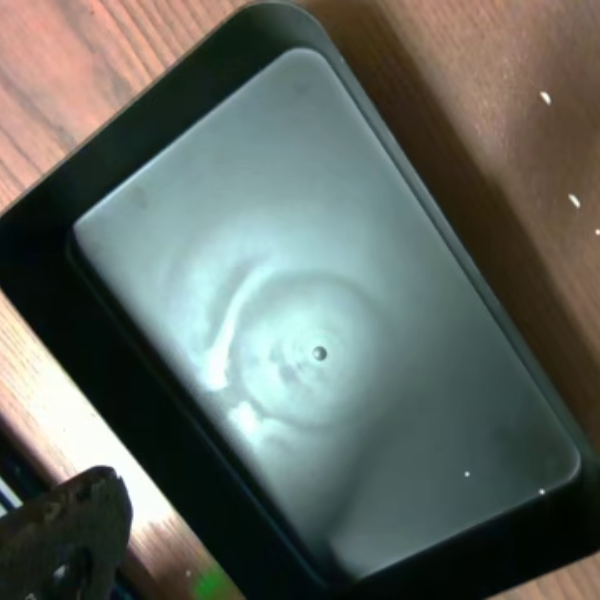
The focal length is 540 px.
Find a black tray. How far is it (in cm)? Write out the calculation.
Location: (242, 282)
Opposite edges: (138, 459), (464, 251)
Size in pixels = sqrt((464 - 138)**2 + (459 - 251)**2) = 387 px
Real size ~ 18.6 cm
Distance from the camera = focal length * real size / size in pixels = 540 * 18.6 / 387 = 26.0 cm
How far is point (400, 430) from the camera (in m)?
0.28
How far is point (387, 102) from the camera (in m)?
0.24
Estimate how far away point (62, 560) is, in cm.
8.1
